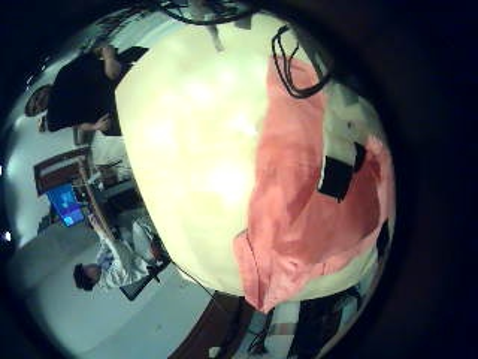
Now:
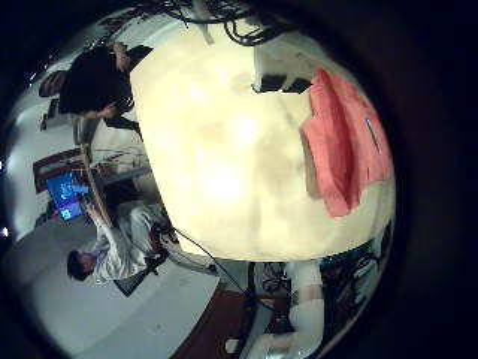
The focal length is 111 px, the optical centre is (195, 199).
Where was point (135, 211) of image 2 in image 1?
[135, 223]
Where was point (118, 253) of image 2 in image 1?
[122, 264]
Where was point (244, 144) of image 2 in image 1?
[243, 222]
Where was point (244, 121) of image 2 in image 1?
[247, 200]
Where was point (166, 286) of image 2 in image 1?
[167, 290]
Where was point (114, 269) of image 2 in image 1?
[118, 278]
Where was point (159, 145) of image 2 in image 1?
[153, 195]
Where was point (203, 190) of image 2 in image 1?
[200, 246]
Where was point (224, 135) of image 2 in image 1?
[223, 209]
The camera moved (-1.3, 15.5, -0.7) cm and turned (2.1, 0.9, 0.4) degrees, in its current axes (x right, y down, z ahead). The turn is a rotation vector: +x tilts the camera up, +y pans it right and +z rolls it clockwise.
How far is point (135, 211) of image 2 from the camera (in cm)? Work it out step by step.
Same point in image 1: (135, 223)
Lens distortion: too large to triangulate
Depth by eye ≈ 91.4 cm
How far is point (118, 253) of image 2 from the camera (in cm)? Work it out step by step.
Same point in image 1: (122, 264)
Lens distortion: too large to triangulate
Depth by eye ≈ 72.5 cm
